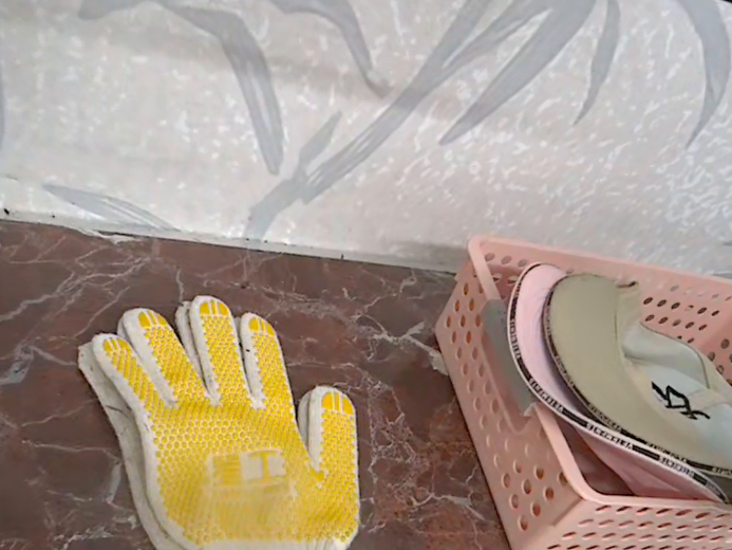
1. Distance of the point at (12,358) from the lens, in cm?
39.9
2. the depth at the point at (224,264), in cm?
52.8
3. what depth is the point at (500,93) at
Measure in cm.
59.1
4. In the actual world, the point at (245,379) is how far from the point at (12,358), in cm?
13.8
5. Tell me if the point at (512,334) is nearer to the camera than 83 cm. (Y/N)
Y.
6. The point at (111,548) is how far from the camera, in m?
0.339
